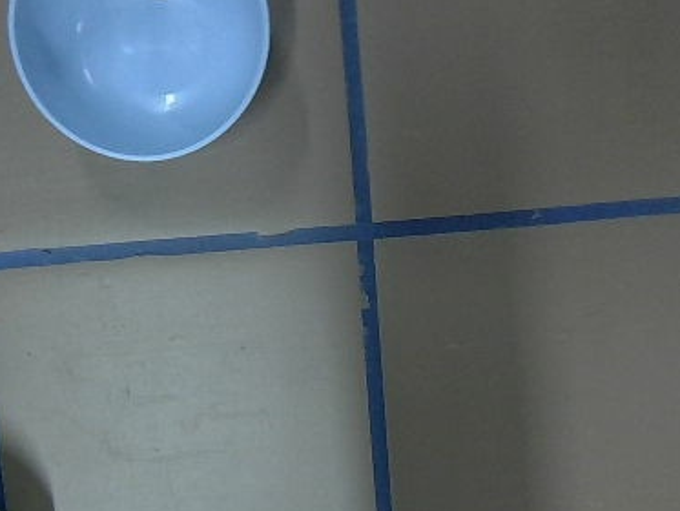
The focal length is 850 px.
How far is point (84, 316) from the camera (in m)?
0.515
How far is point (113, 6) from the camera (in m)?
0.474
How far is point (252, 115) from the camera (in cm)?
49.6
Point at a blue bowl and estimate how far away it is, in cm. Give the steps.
Location: (135, 2)
Endpoints: (10, 25), (268, 25)
Apparent size = 268 - 10 = 258 px
Real size: about 13.4 cm
Distance from the camera = focal length * real size / apparent size = 850 * 13.4 / 258 = 44.1 cm
